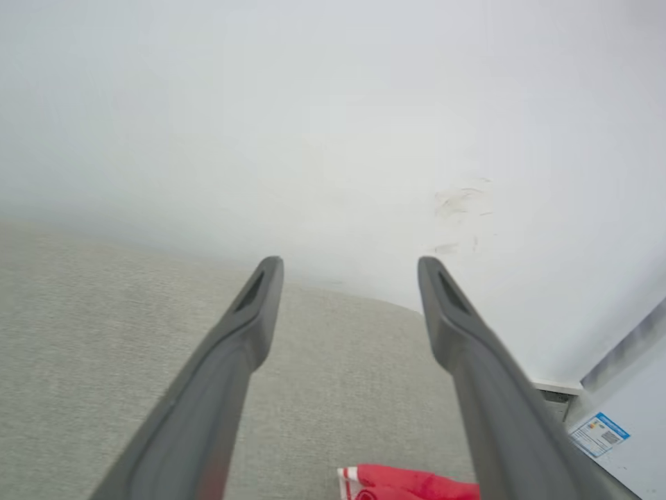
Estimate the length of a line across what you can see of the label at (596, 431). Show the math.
Physical size ≈ 6.9 cm
Edge pixels: (589, 420), (608, 449)
Size in the image = √((608 − 589)² + (449 − 420)²) = 35 px
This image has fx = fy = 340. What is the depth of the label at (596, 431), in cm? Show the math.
Distance = focal length × physical size / size in the image = 340 × 6.9 / 35 = 67.0 cm
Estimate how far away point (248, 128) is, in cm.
51.6
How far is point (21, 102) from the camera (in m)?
0.49
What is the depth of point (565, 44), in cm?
45.0
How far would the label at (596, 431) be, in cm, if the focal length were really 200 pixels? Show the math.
Distance = focal length × physical size / size in the image = 200 × 6.9 / 35 = 39.4 cm
